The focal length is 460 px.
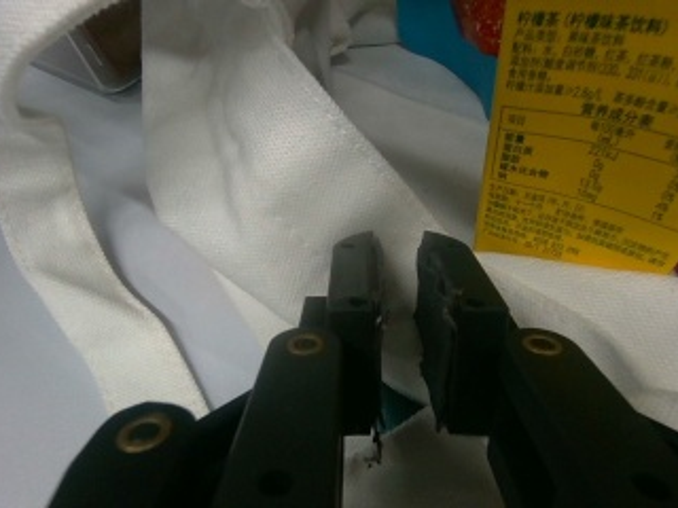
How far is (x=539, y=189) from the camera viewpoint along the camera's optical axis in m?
0.097

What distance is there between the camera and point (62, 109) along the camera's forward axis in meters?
0.221

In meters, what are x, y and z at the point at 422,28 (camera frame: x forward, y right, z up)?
(0.190, 0.035, 0.094)

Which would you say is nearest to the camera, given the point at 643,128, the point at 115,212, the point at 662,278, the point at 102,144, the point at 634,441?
the point at 634,441

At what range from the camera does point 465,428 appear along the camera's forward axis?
7.4 cm

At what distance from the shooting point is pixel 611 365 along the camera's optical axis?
0.089 metres

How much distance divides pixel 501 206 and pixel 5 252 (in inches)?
6.80

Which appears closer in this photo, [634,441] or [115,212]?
[634,441]

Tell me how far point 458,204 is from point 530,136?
6.2cm

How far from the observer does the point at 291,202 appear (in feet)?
0.325

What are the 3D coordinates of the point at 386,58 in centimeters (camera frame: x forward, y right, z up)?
(20.2, 2.1, 8.7)

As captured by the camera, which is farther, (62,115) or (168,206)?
(62,115)

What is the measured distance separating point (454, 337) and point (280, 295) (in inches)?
2.05

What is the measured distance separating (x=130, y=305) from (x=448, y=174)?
112 mm

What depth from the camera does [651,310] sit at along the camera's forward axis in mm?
91

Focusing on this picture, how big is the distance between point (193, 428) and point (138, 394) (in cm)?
6.6

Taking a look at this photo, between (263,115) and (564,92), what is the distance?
0.057 meters

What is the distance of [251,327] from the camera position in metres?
0.136

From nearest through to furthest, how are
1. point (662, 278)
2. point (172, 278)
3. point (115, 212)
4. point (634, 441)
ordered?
point (634, 441)
point (662, 278)
point (172, 278)
point (115, 212)

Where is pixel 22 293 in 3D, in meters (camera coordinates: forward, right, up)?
(0.158, -0.107, -0.013)

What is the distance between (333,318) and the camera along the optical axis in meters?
0.071

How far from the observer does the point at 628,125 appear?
0.077m

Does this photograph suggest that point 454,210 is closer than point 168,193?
No
